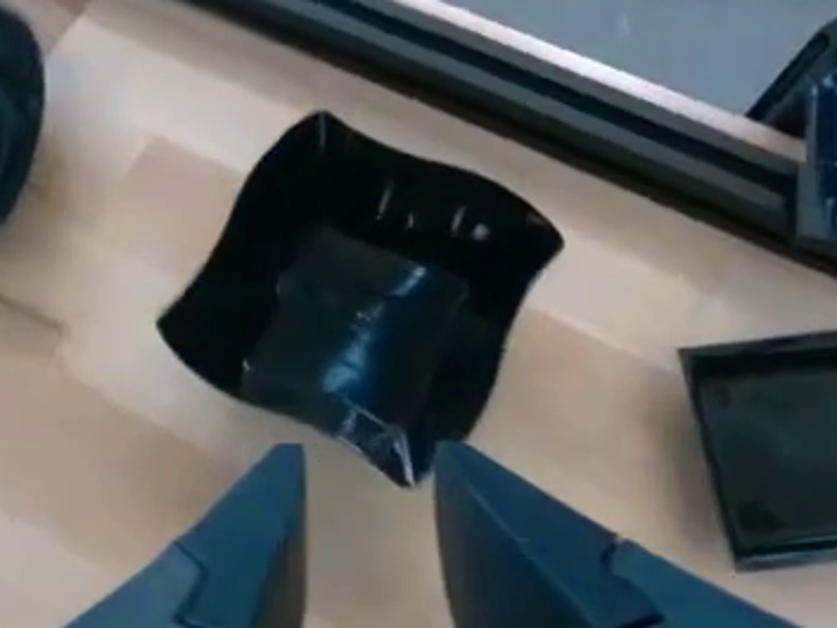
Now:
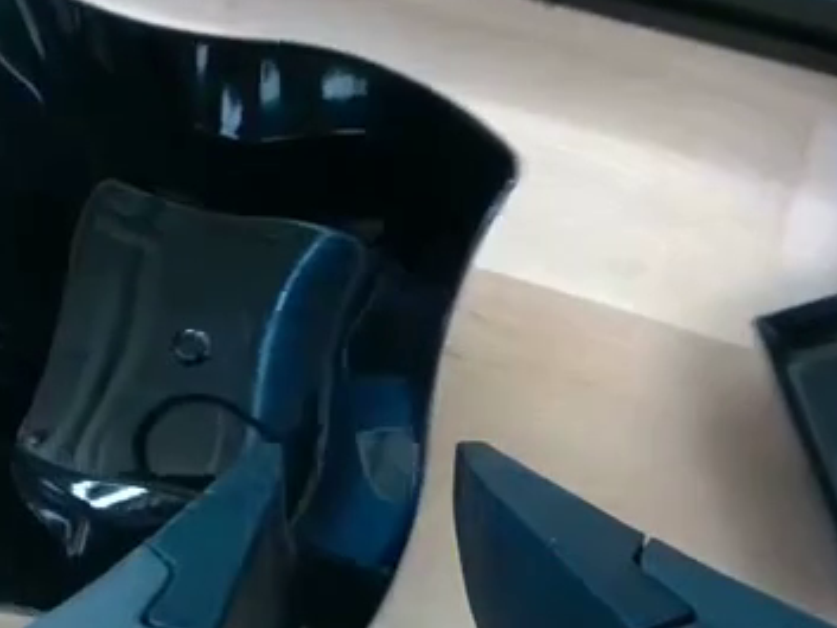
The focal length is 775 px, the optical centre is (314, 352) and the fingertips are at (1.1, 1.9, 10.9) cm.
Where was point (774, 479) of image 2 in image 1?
[681, 450]
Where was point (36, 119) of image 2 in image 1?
[304, 187]
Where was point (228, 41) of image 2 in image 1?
[426, 162]
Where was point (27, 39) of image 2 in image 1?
[318, 146]
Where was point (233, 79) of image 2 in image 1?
[409, 179]
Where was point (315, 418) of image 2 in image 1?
[423, 372]
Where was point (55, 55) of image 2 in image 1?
[327, 156]
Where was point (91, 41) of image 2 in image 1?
[348, 152]
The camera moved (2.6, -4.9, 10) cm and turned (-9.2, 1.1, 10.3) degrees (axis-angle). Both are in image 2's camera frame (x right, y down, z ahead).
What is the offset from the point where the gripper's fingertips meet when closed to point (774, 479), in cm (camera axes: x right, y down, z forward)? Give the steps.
In image 1: (681, 450)
Lens distortion: small
Corrected for the turn = (681, 450) rotated by (9.2, -1.1, -10.3) degrees = (663, 260)
Parallax in y = 260 - 479 = -219 px
Pixels from centre = 260 - 352 = -92 px
Depth = (focal length * move down - pixels from centre * move ahead) / parallax = (775 * (-4.9) - (-92) * 10) / (-219) = (-3797.5 - (-920)) / (-219) = -2877.5 / (-219) = 13.1 cm
Right of the camera = (x - centre x) * depth / focal length = (774 - 314) * 13.1 / 775 = 7.8 cm
Down from the camera = (y - centre y) * depth / focal length = (479 - 352) * 13.1 / 775 = 2.1 cm
From the fingertips = (right, down, depth) - fingertips = (7.8, 2.1, 13.1) - (1.1, 1.9, 10.9) = (6.7, 0.2, 2.2) cm
Between the fingers? no
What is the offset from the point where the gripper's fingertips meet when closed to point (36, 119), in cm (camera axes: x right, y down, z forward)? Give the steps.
In image 1: (304, 187)
Lens distortion: small
Corrected for the turn = (304, 187) rotated by (9.2, -1.1, -10.3) degrees = (246, 58)
Parallax in x = 246 - 36 = 210 px
Pixels from centre = 246 - 314 = -68 px
Depth = (focal length * move right - pixels from centre * move ahead) / parallax = (775 * 2.6 - (-68) * 10) / 210 = (2015 - (-680)) / 210 = 2695 / 210 = 12.8 cm
Right of the camera = (x - centre x) * depth / focal length = (36 - 314) * 12.8 / 775 = -4.6 cm
Down from the camera = (y - centre y) * depth / focal length = (119 - 352) * 12.8 / 775 = -3.8 cm
From the fingertips = (right, down, depth) - fingertips = (-4.6, -3.8, 12.8) - (1.1, 1.9, 10.9) = (-5.7, -5.7, 1.9) cm
Between the fingers? no
